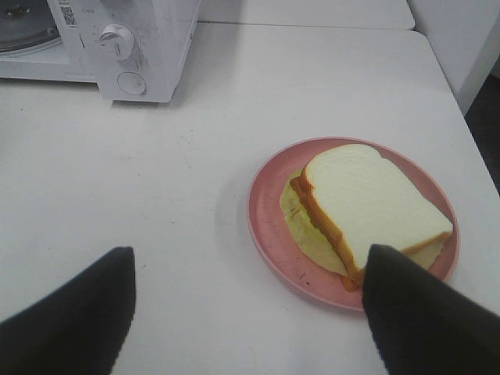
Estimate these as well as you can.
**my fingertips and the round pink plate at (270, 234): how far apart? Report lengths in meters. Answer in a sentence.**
Measured at the fingertips, my distance to the round pink plate at (270, 234) is 0.289 m.

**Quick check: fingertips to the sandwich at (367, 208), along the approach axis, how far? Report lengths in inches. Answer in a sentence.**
The forward distance from the fingertips along the tool axis to the sandwich at (367, 208) is 9.1 in.

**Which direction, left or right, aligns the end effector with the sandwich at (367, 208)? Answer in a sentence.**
In the photo, the sandwich at (367, 208) is found to the right of the gripper.

